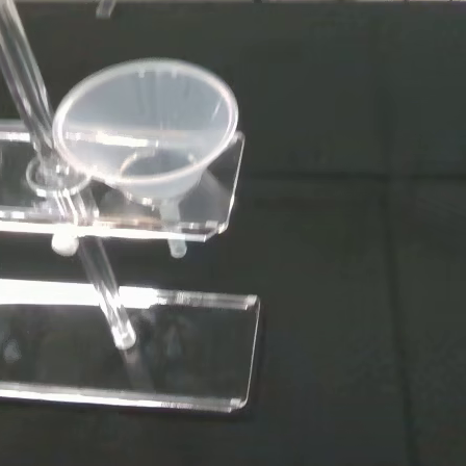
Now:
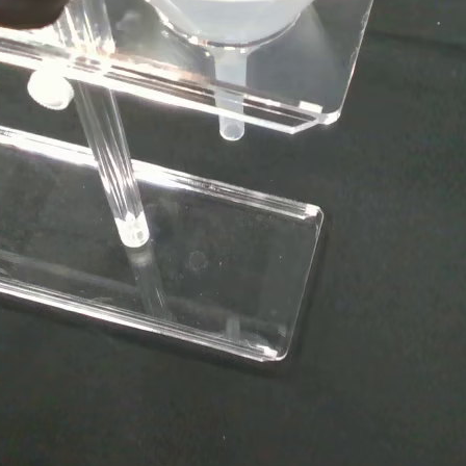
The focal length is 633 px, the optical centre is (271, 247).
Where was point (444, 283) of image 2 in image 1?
[354, 334]
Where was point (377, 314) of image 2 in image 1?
[308, 364]
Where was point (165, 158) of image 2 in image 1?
[139, 281]
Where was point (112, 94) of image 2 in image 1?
[100, 240]
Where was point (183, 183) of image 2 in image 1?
[157, 296]
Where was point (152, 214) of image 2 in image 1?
[136, 322]
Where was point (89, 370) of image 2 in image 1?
[104, 441]
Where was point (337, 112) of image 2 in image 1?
[225, 223]
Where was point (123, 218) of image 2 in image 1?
[115, 326]
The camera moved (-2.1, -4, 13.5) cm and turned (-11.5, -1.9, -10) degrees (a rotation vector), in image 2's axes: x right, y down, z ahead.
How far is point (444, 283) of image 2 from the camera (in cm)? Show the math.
Same point in image 1: (354, 334)
Lens distortion: small
Without the rotation = (354, 334) rotated by (11.5, 1.9, 10) degrees = (369, 222)
Parallax in x = 369 − 444 = -75 px
Pixels from centre = 369 − 271 = 98 px
Depth = (focal length × move right − pixels from centre × move ahead) / parallax = (633 × (-2.1) − 98 × 13.5) / (-75) = (-1329.3 − 1323) / (-75) = -2652.3 / (-75) = 35.4 cm
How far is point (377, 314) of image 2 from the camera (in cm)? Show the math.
Same point in image 1: (308, 364)
Lens distortion: small
Without the rotation = (308, 364) rotated by (11.5, 1.9, 10) degrees = (319, 243)
Parallax in y = 243 − 314 = -71 px
Pixels from centre = 243 − 247 = -4 px
Depth = (focal length × move down − pixels from centre × move ahead) / parallax = (633 × (-4) − (-4) × 13.5) / (-71) = (-2532 − (-54)) / (-71) = -2478 / (-71) = 34.9 cm
